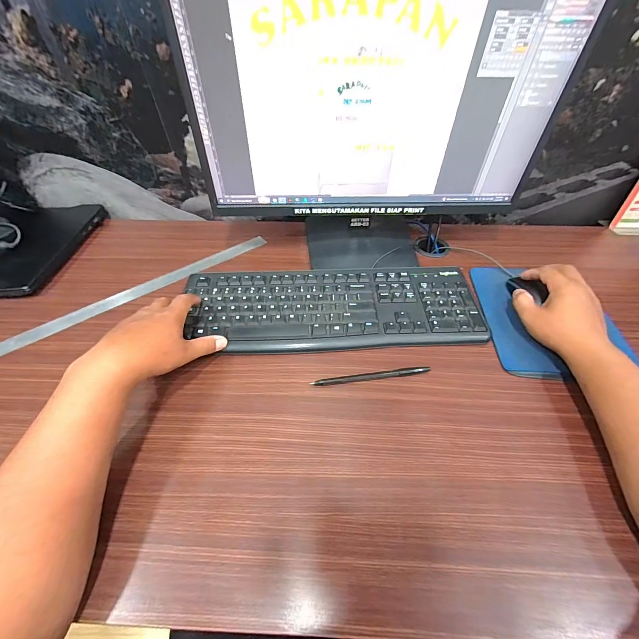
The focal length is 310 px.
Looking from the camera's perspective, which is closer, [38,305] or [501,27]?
[501,27]

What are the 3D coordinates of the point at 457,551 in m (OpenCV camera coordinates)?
(0.123, 0.207, 0.275)

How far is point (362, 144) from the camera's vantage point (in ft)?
1.434

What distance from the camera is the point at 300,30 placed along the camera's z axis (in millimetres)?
349

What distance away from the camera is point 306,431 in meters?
0.346

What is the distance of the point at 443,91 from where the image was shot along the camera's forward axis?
0.394 meters

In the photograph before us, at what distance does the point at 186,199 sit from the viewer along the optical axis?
0.636 metres

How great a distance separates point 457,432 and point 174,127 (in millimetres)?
642

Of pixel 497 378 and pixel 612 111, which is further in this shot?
pixel 612 111

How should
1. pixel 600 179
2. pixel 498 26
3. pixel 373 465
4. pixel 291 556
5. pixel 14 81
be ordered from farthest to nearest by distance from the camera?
pixel 600 179
pixel 14 81
pixel 498 26
pixel 373 465
pixel 291 556

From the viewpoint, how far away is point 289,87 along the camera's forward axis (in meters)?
0.389

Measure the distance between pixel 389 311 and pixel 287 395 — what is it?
18.5 centimetres

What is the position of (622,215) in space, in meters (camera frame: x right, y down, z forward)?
(0.589, -0.202, 0.599)

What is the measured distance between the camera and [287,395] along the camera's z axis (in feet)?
1.228

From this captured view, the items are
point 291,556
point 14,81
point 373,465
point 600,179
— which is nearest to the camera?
point 291,556

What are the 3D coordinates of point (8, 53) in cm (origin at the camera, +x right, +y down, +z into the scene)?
(-47.2, -40.3, 46.6)

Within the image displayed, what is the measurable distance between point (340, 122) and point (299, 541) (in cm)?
49.2

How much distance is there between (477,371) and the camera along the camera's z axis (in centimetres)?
39.4

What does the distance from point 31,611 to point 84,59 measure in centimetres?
67.0

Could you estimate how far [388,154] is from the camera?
45.0cm

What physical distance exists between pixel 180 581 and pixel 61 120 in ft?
2.323

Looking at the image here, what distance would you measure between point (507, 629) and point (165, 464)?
33.3 centimetres

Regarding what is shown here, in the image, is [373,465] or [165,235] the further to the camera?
[165,235]
